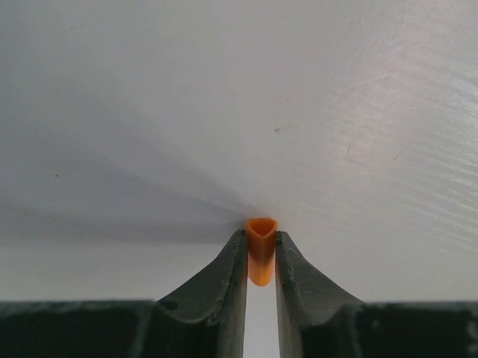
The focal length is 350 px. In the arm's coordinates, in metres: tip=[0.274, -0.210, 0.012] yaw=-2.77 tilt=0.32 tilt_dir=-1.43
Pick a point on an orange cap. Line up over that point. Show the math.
Orange cap: at (262, 226)
Where the gripper would land: (261, 237)
Gap right in the picture ≈ 0.000 m
Gap up in the picture ≈ 0.005 m
Picture right, in the arm's axes = (cos(yaw), sin(yaw)) = (cos(-2.77), sin(-2.77)) = (-0.932, -0.363)
Picture up, in the arm's axes = (-sin(yaw), cos(yaw)) = (0.363, -0.932)
Move = gap right * picture right + gap up * picture up = 0.000 * (-0.932, -0.363) + 0.005 * (0.363, -0.932) = (0.002, -0.005) m
New position = tip + move = (0.274, -0.210) + (0.002, -0.005) = (0.276, -0.215) m
Length of the move = sqrt(0.002^2 + (-0.005)^2) = 0.005 m
Lined up before moving (within 0.02 m)? 0.005 < 0.02, so yes
